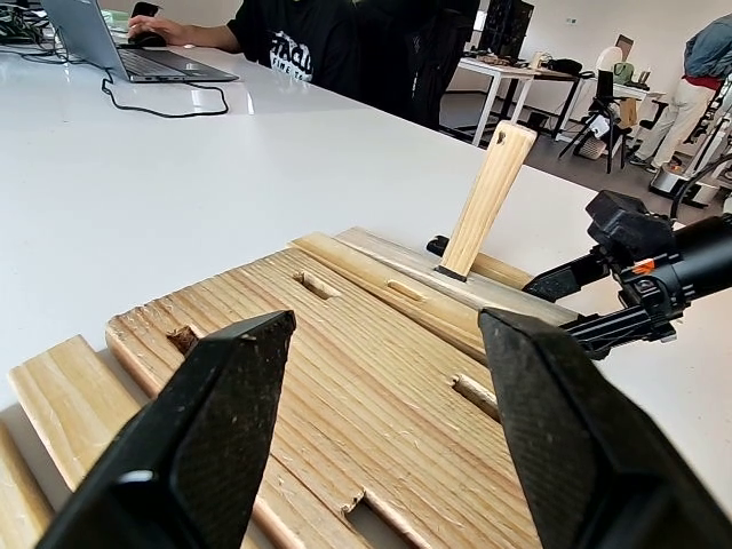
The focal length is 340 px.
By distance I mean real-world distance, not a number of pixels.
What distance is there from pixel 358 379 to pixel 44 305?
0.689 ft

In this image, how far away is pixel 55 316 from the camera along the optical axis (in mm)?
217

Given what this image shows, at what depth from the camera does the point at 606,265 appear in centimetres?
26.3

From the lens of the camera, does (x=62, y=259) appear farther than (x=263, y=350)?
Yes

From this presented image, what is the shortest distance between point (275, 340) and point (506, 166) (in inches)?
8.37

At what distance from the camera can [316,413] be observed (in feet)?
0.542

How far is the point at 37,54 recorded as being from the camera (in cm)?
70.2

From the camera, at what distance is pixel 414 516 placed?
0.138 m

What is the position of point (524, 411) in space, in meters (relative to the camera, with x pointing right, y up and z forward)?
(0.031, -0.024, 0.072)

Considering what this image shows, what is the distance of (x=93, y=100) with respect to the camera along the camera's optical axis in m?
0.528

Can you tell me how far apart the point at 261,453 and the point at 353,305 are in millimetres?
162

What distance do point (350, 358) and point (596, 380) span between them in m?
0.149

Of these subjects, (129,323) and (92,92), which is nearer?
(129,323)

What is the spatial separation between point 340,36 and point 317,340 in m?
0.963

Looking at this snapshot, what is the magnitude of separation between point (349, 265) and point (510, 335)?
208mm

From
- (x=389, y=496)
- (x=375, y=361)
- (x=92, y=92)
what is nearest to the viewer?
(x=389, y=496)

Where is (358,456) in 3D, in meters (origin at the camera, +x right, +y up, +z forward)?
(-0.008, -0.071, 0.152)

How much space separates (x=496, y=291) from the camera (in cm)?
28.2

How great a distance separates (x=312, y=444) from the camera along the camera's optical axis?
0.153m

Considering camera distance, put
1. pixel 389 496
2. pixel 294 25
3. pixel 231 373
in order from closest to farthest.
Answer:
pixel 231 373
pixel 389 496
pixel 294 25

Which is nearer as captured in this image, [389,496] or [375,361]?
[389,496]

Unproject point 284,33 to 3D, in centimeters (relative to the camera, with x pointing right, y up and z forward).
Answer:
(-24.4, 69.8, 92.3)

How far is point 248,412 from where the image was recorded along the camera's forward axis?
0.236 feet
